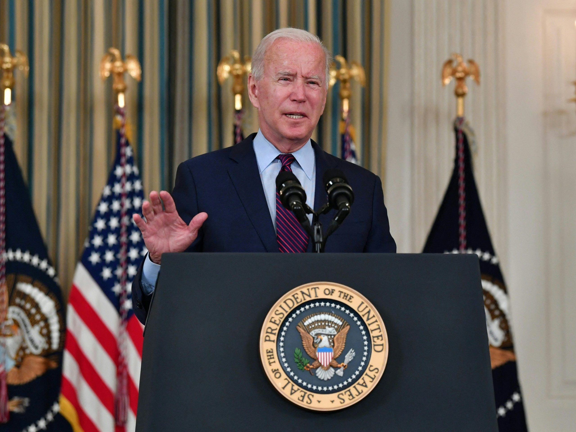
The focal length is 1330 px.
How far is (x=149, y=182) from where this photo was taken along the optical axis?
9219 millimetres

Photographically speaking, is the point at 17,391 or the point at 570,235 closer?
the point at 17,391

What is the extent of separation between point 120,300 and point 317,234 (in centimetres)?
569

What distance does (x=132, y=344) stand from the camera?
8.30 metres

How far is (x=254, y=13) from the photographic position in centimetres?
943

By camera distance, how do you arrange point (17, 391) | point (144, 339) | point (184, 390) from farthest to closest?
1. point (17, 391)
2. point (144, 339)
3. point (184, 390)

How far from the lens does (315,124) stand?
4.26m

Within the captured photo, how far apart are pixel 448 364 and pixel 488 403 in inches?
4.3

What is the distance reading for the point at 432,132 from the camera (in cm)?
966

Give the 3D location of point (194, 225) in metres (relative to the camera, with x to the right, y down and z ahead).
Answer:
(-0.22, 0.02, 3.18)

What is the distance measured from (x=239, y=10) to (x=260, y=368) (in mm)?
7257

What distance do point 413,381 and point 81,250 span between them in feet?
22.0

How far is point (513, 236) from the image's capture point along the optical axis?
9.84 m

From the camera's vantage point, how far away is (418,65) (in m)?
9.72

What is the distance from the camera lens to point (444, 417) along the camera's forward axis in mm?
2566

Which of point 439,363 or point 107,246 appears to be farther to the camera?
point 107,246

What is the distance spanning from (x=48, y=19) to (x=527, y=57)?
3.56 metres

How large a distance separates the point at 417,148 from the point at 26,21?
2.90m

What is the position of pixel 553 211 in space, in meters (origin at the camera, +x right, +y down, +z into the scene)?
(1.98, -0.03, 9.89)

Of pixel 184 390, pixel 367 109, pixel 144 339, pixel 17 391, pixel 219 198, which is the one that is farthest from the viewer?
pixel 367 109

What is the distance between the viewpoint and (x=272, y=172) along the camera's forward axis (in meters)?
4.24

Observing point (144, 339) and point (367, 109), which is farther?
point (367, 109)

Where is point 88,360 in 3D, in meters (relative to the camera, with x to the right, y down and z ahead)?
(-1.24, 0.90, 8.27)
